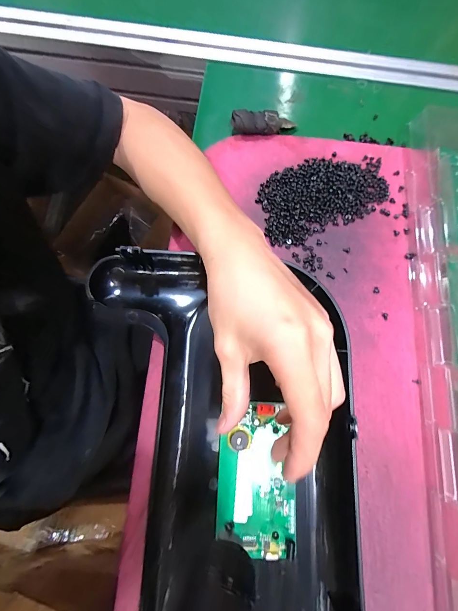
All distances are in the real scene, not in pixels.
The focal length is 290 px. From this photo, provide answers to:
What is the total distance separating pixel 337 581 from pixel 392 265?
10.26 inches

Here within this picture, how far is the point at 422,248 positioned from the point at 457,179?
0.087m

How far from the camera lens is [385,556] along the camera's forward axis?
0.230 metres

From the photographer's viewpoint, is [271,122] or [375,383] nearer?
[375,383]

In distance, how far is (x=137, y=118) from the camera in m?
0.273

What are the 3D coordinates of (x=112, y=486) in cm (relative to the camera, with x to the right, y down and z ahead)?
(-30.2, 47.0, 79.6)

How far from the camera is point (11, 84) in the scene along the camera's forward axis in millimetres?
212

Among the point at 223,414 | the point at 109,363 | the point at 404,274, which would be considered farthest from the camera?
the point at 109,363

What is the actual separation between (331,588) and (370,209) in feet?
1.045

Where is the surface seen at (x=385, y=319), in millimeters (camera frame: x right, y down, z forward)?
(146, 12, 263)

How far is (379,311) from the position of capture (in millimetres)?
265

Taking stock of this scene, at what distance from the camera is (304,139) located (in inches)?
11.75

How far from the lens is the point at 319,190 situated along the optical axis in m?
0.276

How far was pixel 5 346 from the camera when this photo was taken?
29.0cm

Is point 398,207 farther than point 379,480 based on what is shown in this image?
Yes

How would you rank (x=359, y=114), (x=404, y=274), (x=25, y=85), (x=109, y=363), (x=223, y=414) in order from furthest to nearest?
(x=109, y=363)
(x=359, y=114)
(x=404, y=274)
(x=25, y=85)
(x=223, y=414)

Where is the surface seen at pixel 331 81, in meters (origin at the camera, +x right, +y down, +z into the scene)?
(0.123, -0.269, 0.326)

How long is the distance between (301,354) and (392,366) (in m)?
0.160

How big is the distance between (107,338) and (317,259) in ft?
0.999

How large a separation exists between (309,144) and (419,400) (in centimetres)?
27.2

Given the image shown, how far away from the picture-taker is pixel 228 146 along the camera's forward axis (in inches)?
11.72

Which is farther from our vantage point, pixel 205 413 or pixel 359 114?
pixel 359 114

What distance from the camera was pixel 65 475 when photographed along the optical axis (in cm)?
38.0
